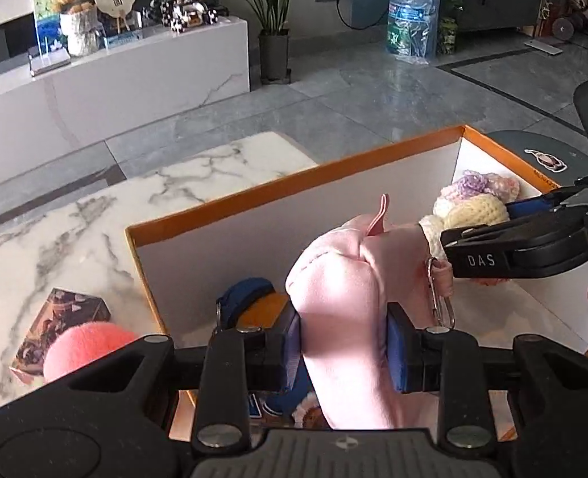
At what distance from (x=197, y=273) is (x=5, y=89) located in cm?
128.2

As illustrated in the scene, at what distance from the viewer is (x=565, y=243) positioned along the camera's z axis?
0.495 feet

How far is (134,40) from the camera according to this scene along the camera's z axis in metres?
1.31

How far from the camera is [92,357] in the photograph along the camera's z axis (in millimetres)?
223

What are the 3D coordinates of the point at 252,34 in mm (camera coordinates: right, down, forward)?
(-202, -896, 1722)

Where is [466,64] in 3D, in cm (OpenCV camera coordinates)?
(89.2, -91.8, 197.1)

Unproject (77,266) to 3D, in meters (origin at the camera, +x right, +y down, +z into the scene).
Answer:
(-0.212, 0.029, 0.377)

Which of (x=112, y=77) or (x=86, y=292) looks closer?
(x=86, y=292)

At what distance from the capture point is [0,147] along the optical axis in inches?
44.90

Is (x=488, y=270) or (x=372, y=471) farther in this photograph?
(x=488, y=270)

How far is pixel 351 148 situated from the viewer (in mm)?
1317

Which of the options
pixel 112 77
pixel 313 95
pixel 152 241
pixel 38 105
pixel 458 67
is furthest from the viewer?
pixel 458 67

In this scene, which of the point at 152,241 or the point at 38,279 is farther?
the point at 38,279

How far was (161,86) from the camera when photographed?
1.39 m

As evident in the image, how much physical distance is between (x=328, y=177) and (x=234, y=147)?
26.8 cm

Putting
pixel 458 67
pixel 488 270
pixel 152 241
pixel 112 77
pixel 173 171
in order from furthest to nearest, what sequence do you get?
pixel 458 67
pixel 112 77
pixel 173 171
pixel 152 241
pixel 488 270

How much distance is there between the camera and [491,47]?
226.9cm

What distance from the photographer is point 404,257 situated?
0.14 m

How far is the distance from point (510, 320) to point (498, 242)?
0.538ft

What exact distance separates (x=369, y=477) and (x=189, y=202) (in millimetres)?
419

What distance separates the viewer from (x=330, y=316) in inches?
5.00

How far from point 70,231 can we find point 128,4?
48.49 inches

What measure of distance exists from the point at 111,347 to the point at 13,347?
0.508 ft
